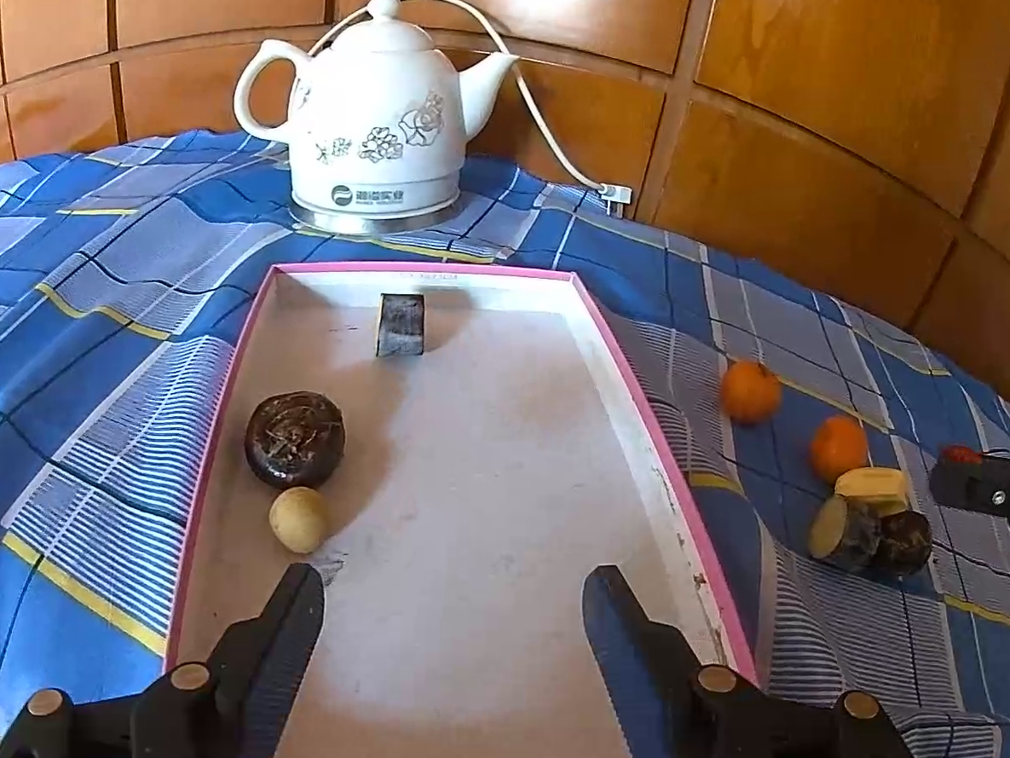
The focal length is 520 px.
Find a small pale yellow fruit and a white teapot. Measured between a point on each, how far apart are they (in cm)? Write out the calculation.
Small pale yellow fruit: pixel (301, 512), depth ≈ 18.4 cm
White teapot: pixel (381, 119), depth ≈ 33.1 cm
Gap across the image ≈ 25.9 cm
Depth gap = 33.1 - 18.4 = 14.7 cm
Total distance = √(gap across the image² + depth gap²) = √(25.9² + 14.7²) = 29.8 cm
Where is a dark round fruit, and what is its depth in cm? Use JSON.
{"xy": [296, 438], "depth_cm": 20.4}
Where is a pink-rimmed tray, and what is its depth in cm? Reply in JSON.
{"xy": [453, 755], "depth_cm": 14.7}
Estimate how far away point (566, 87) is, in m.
0.44
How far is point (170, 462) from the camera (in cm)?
21.0
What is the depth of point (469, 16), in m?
0.41
